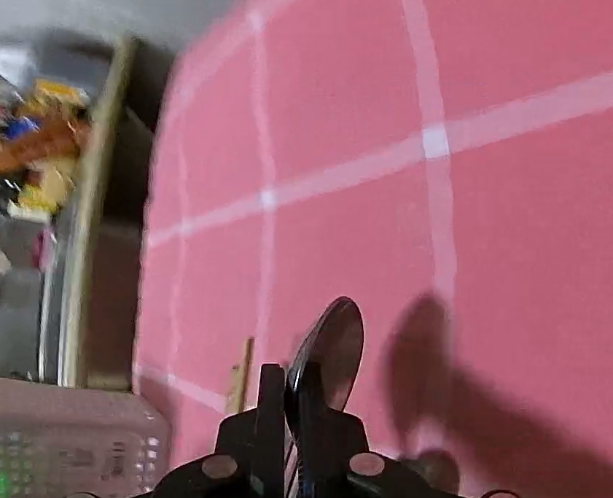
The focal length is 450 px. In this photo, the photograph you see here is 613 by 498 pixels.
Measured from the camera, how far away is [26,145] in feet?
2.104

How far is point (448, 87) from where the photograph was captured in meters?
0.117

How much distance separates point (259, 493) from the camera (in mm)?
74

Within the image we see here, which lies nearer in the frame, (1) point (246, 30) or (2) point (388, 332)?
(2) point (388, 332)

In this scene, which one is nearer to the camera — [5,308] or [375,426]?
[375,426]

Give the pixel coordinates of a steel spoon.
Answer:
[336, 348]

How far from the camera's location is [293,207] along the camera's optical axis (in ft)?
0.581

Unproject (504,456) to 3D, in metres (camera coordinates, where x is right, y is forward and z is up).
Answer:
(0.047, 0.089, -0.047)

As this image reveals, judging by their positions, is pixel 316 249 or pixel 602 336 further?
pixel 316 249

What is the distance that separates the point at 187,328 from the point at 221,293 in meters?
0.044

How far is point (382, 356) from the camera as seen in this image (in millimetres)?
128

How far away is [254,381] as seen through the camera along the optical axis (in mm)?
181

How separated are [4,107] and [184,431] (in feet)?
2.848

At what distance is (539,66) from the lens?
93 mm

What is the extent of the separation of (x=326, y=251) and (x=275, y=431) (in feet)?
0.255

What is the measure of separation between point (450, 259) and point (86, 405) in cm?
22.5

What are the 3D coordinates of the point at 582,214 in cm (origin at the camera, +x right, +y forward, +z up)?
(6.0, 8.4, 0.8)

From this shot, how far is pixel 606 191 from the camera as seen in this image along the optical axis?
7.9cm
